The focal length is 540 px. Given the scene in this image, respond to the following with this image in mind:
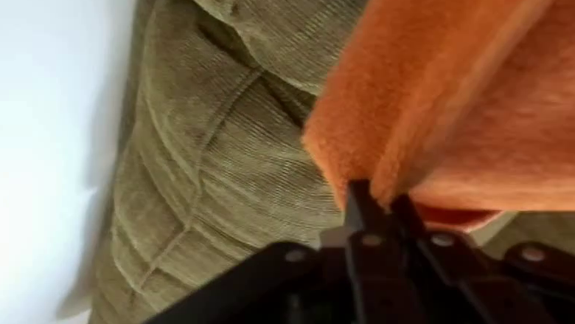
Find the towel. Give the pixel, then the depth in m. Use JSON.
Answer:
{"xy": [535, 57], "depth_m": 0.139}

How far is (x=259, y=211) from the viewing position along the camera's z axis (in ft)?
1.57

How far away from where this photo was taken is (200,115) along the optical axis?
41.9 centimetres

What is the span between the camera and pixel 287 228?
492 mm

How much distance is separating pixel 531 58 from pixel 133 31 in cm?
43.8

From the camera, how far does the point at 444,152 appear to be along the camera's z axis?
0.15 metres

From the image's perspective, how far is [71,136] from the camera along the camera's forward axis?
1.852 feet

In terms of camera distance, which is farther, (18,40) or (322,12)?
(18,40)

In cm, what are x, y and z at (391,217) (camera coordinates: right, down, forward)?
(2.7, 1.4, 14.3)

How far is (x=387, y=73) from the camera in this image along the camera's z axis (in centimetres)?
15.1

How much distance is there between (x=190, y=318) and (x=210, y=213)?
1.395ft

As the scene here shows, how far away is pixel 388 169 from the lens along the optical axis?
0.15 metres

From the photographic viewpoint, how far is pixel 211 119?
41.6cm

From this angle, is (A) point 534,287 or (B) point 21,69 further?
(B) point 21,69

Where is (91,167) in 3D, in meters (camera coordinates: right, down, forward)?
(-0.230, 0.007, 0.630)

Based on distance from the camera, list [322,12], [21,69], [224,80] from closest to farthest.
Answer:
1. [322,12]
2. [224,80]
3. [21,69]
